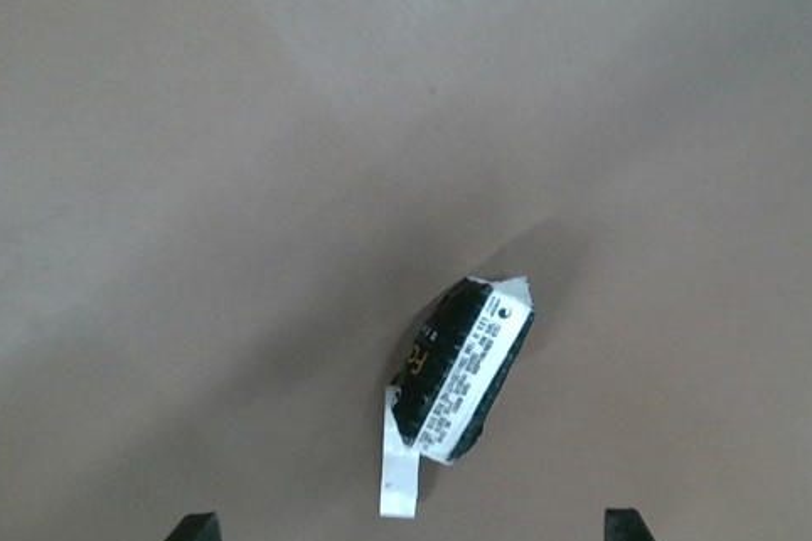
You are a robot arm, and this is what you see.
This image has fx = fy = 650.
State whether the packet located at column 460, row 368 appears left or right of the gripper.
right
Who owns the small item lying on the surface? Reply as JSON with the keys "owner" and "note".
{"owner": null, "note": "The photo can't show who owns it."}
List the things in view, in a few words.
A crumpled black and white wrapper, two gripper tips, a plain surface
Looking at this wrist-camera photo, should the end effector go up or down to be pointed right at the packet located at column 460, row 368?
up
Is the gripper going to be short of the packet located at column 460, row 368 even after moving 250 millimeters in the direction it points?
no
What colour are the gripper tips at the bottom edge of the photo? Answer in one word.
Black
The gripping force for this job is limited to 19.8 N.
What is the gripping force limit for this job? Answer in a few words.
19.8 N
